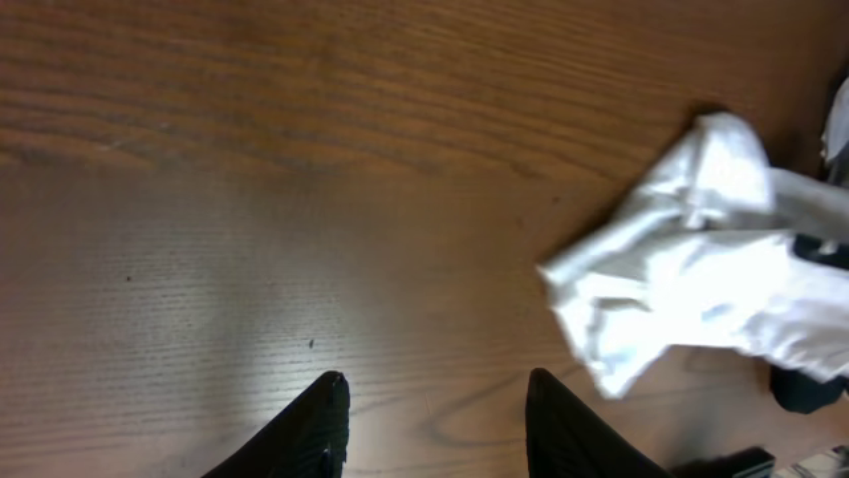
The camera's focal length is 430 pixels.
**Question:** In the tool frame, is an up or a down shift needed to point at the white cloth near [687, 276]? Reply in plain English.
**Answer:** In the gripper's own frame, the vertical direction toward the white cloth near [687, 276] is down.

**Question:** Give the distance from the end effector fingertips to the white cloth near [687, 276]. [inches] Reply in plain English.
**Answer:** The white cloth near [687, 276] is located 14.9 inches from the end effector's fingertips.

